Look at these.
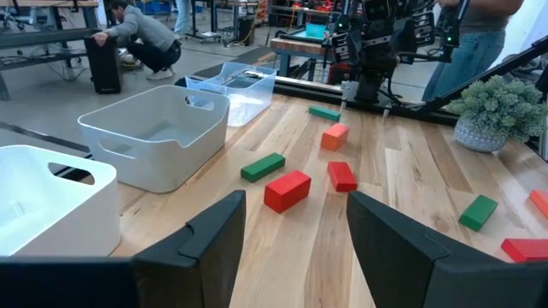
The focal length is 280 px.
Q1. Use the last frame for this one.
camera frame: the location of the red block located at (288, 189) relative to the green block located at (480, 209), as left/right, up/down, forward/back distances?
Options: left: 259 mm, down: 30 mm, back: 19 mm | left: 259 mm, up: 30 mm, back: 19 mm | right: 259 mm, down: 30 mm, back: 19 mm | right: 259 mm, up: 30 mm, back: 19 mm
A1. left: 259 mm, up: 30 mm, back: 19 mm

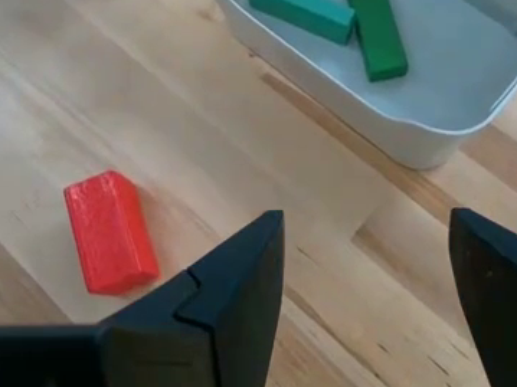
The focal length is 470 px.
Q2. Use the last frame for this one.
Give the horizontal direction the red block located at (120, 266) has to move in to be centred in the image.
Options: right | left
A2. right

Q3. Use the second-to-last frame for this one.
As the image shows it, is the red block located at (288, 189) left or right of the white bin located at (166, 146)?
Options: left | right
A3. right

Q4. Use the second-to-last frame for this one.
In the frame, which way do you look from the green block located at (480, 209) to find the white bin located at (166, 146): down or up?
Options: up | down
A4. up

